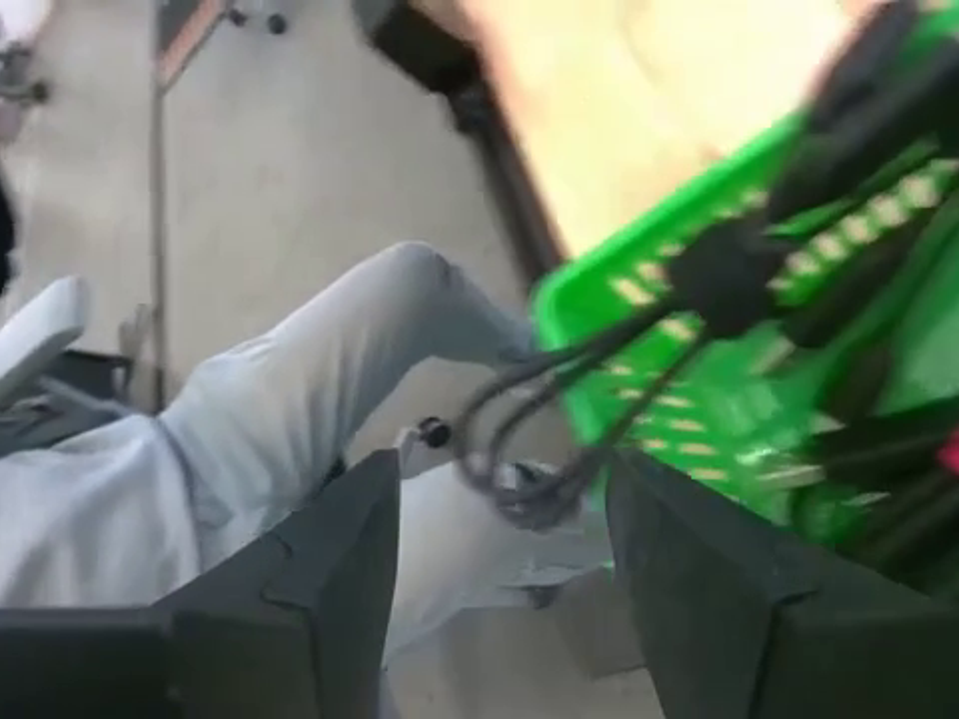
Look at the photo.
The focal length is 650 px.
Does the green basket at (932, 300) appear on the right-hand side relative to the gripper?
yes

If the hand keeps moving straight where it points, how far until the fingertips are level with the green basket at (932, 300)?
5.4 centimeters or so.

